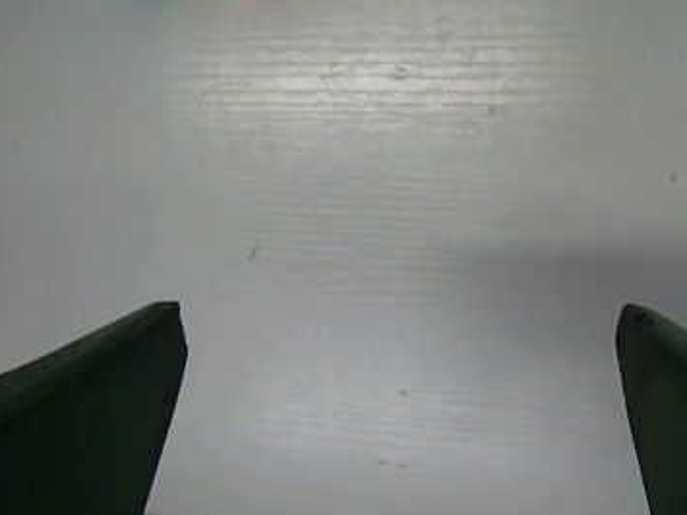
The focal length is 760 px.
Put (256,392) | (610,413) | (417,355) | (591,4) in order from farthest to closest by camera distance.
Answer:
(256,392), (417,355), (610,413), (591,4)

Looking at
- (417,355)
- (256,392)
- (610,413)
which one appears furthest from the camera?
(256,392)

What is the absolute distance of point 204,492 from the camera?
0.31 metres

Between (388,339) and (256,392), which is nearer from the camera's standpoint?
(388,339)

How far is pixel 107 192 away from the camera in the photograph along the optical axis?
11.72 inches

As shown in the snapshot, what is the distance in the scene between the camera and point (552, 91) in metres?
0.23

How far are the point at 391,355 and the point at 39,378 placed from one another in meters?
0.17

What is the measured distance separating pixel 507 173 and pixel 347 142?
56 mm

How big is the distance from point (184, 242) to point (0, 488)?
0.20m

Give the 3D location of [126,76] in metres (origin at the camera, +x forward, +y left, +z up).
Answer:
(0.285, 0.079, 0.067)

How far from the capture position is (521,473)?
0.26m

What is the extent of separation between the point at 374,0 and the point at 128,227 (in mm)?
127

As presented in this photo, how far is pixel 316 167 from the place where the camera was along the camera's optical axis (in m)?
0.26

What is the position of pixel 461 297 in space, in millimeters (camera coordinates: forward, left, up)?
(252, -40, -13)

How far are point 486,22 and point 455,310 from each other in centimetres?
9.4

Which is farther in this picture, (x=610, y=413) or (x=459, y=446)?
(x=459, y=446)

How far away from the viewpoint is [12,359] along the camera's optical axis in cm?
33.1

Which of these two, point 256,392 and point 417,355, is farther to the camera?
point 256,392

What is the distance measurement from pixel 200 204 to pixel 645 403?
0.19 meters

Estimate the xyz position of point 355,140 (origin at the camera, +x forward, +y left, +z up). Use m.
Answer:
(0.256, -0.004, 0.040)

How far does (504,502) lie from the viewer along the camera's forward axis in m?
0.26

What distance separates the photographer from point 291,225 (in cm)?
27.1

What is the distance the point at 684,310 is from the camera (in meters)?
0.23
